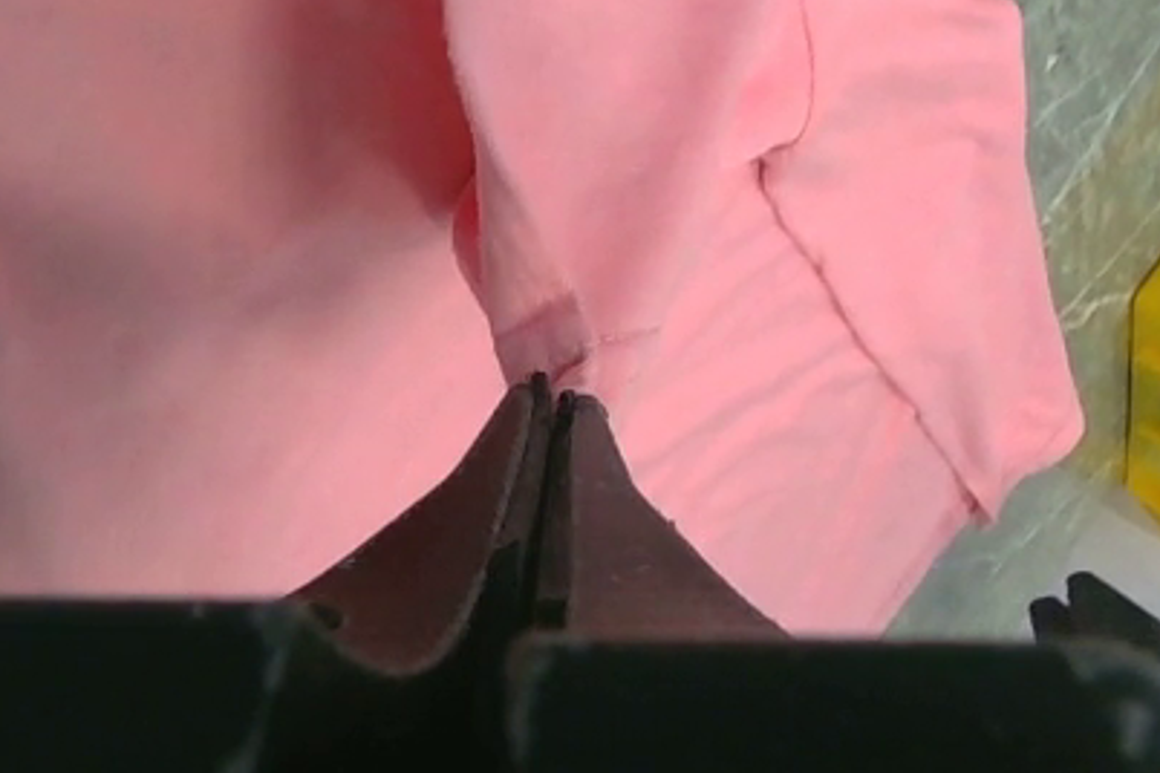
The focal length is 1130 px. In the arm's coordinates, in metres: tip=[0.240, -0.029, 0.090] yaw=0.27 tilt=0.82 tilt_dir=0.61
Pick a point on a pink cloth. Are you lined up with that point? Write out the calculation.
Pink cloth: at (272, 12)
Spot straight below the gripper: (241, 181)
Gap right in the image ≈ 0.011 m
Gap up in the image ≈ 0.028 m
Image right, in the arm's axes = (cos(yaw), sin(yaw)) = (cos(0.27), sin(0.27)) = (0.964, 0.267)
Image up, in the arm's axes = (-sin(yaw), cos(yaw)) = (-0.267, 0.964)
Move = gap right · image right + gap up · image up = 0.011 · (0.964, 0.267) + 0.028 · (-0.267, 0.964) = (0.003, 0.030) m
Target = tip + move = (0.240, -0.029) + (0.003, 0.030) = (0.243, 0.001) m
Distance to move = √(0.003² + 0.030²) = 0.030 m
Lined up (within 0.02 m)? 0.030 ≥ 0.02, so no
